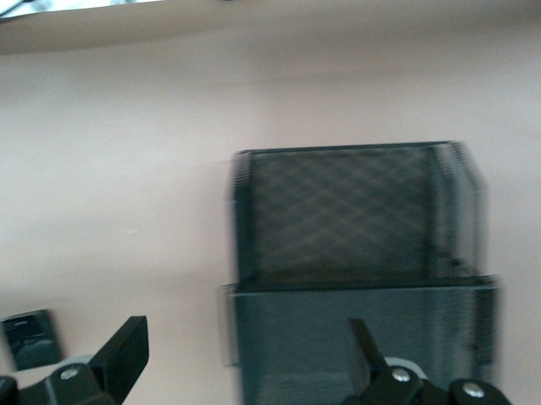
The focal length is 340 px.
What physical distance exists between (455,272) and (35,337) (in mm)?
589

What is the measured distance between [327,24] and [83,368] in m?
0.439

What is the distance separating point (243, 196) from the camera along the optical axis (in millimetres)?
405

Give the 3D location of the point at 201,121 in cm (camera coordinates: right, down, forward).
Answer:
(-9.2, -10.8, 44.7)

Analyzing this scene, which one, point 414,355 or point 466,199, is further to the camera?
point 414,355

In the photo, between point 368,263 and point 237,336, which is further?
point 368,263

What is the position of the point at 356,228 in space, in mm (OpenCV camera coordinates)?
(114, 34, 444)

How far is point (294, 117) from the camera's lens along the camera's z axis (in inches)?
17.19

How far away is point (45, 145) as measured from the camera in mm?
466

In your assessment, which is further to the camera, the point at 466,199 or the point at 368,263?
the point at 368,263

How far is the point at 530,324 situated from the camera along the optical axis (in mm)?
441

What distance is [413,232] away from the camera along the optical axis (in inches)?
17.30

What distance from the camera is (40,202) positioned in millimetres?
476

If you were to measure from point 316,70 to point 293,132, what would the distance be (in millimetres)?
83

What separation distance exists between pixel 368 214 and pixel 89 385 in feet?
1.276

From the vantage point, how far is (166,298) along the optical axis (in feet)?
1.566

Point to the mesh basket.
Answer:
(356,221)

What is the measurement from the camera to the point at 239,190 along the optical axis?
1.260 ft
